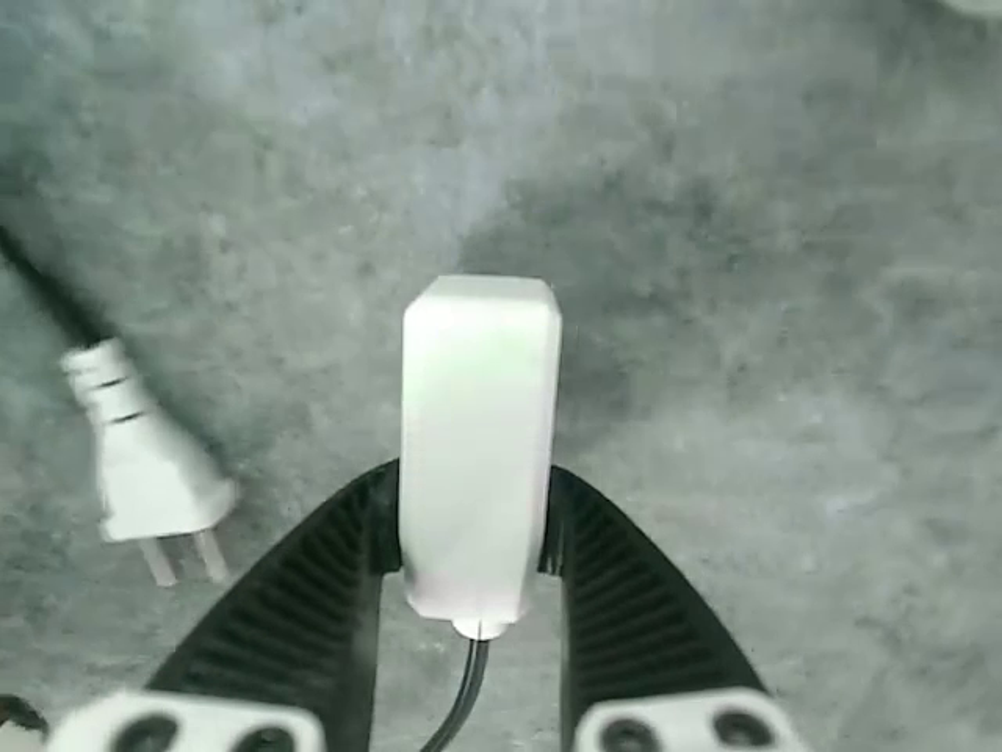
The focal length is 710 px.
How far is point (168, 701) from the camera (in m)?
0.074
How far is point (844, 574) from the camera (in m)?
0.169
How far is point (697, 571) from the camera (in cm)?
17.1
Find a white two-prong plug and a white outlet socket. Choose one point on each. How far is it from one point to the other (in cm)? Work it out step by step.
White two-prong plug: at (149, 472), depth ≈ 14.9 cm
White outlet socket: at (478, 425), depth ≈ 10.7 cm
Gap in the image plane ≈ 7.1 cm
Depth gap = 14.9 - 10.7 = 4.2 cm
Straight-line distance = sqrt(gap in the image plane^2 + depth gap^2) = sqrt(7.1^2 + 4.2^2) = 8.2 cm
